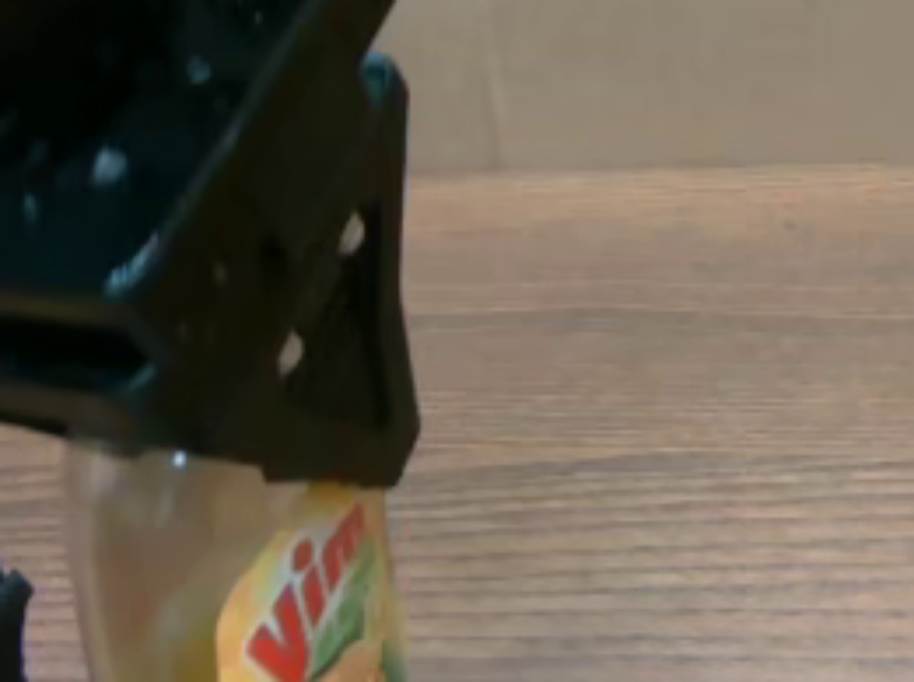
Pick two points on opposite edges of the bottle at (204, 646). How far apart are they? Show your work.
Actual size ≈ 5.7 cm
Opposite edges: (89, 664), (401, 616)
Apparent size = sqrt((401 - 89)^2 + (664 - 616)^2) = 316 px
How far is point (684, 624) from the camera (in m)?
0.338
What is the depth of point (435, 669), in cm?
33.0
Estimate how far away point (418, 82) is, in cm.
64.5
